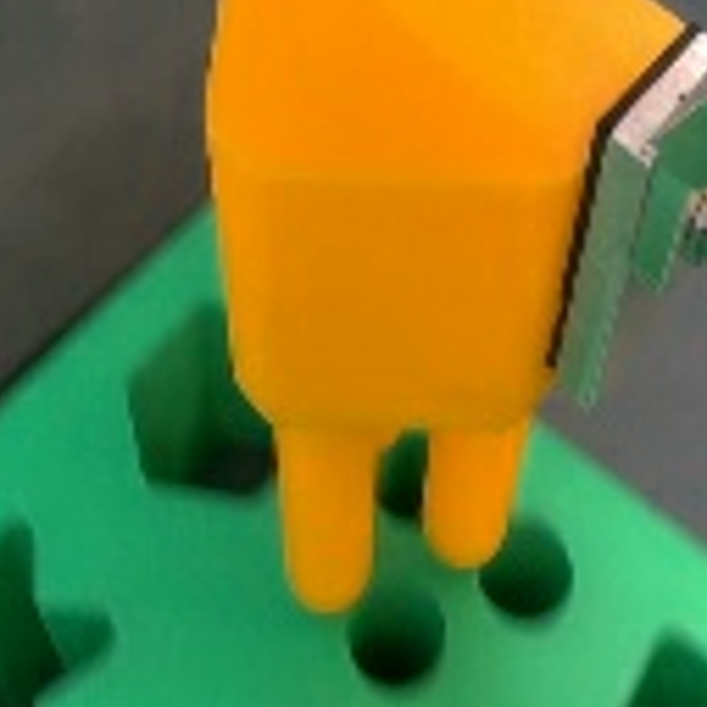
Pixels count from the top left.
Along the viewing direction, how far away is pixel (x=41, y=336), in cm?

~29.7 centimetres

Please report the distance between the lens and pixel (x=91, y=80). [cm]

~30.9 centimetres

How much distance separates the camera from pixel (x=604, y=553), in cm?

~20.2 centimetres

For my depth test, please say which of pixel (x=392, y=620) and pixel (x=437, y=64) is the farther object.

pixel (x=392, y=620)

